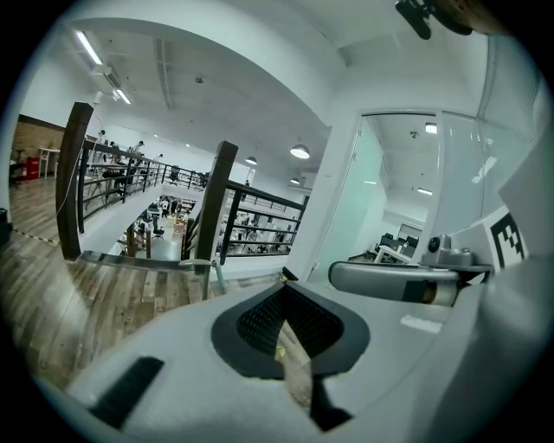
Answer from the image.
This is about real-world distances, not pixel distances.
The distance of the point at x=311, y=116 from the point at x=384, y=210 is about 5.29 m.
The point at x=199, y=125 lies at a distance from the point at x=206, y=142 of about 0.77 m.
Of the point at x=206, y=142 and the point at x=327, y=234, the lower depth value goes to the point at x=327, y=234.
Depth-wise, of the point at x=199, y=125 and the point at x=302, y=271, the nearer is the point at x=302, y=271.
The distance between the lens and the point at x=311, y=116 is 1.51 m.
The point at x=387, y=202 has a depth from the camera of 4.70 m.
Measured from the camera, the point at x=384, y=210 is 4.76 m away.
